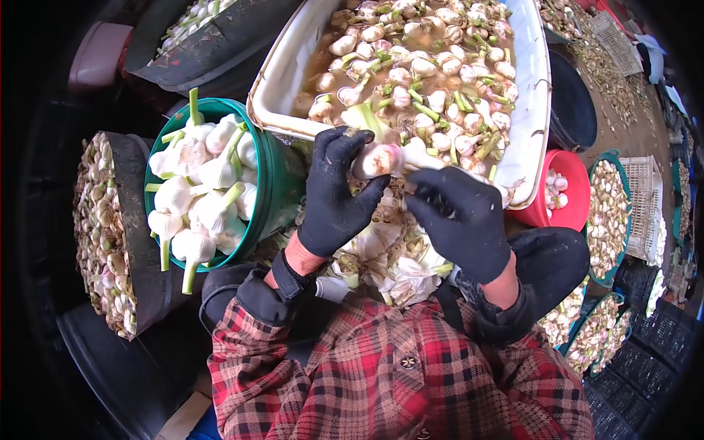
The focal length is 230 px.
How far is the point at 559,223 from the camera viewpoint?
542 mm

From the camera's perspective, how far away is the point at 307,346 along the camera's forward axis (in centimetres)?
35.1

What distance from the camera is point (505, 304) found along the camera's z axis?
207 mm

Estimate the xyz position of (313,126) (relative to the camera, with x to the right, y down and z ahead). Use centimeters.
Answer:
(-7.7, -14.1, 29.0)

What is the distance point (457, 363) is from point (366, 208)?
19.2cm

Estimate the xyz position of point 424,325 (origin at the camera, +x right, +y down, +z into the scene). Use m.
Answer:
(0.068, 0.119, 0.248)

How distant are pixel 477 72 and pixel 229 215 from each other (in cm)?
55.4

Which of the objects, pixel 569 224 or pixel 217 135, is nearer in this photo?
pixel 217 135

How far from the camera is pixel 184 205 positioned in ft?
0.861

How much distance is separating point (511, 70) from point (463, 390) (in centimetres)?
60.6

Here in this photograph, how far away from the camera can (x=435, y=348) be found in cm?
21.1

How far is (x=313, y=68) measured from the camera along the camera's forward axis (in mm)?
370

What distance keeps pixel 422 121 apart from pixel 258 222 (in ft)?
1.092

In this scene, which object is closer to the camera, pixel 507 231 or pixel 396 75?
pixel 396 75

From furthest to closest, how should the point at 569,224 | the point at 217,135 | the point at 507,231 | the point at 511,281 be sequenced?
the point at 507,231 > the point at 569,224 > the point at 217,135 > the point at 511,281

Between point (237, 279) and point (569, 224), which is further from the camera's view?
point (569, 224)

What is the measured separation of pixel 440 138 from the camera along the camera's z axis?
1.242 feet

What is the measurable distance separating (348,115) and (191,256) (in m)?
0.301

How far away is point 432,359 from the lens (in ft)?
0.659

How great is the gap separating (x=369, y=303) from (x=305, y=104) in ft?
1.311

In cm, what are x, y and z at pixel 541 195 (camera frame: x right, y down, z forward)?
(42.8, -7.8, 43.0)

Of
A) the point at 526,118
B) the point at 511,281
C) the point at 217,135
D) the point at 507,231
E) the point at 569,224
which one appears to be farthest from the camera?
the point at 507,231

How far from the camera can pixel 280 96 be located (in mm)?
326
